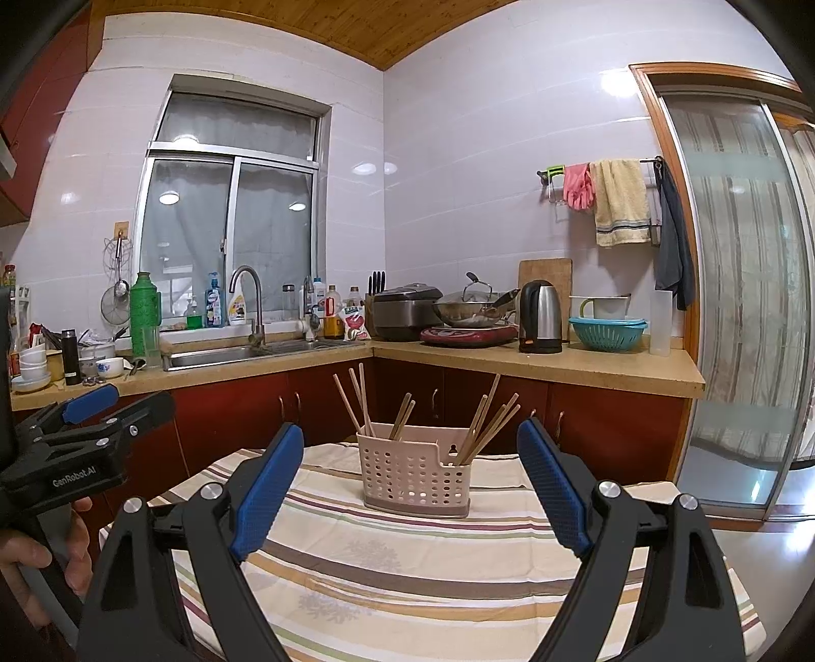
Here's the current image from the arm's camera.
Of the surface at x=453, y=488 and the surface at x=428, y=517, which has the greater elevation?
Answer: The surface at x=453, y=488.
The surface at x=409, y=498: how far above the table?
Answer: 39 millimetres.
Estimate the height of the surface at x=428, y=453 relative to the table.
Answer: 130 millimetres.
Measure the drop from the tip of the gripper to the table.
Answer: 294 millimetres.
